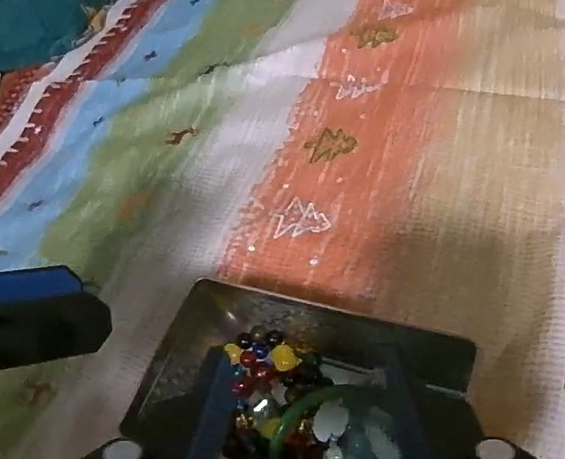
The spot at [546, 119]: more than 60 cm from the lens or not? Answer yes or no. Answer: no
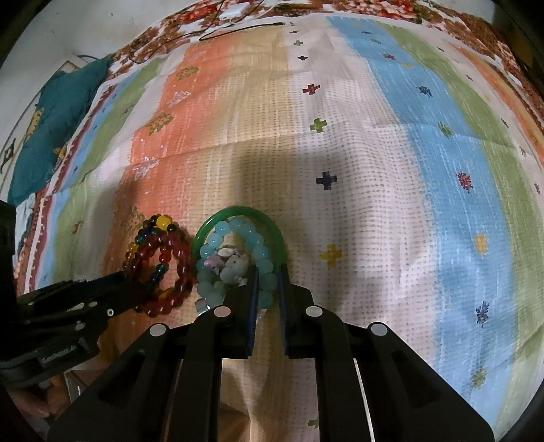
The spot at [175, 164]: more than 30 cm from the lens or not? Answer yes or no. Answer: no
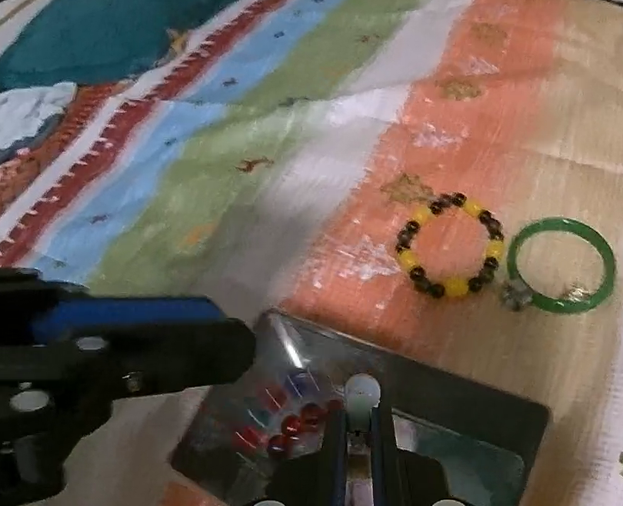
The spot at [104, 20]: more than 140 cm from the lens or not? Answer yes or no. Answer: no
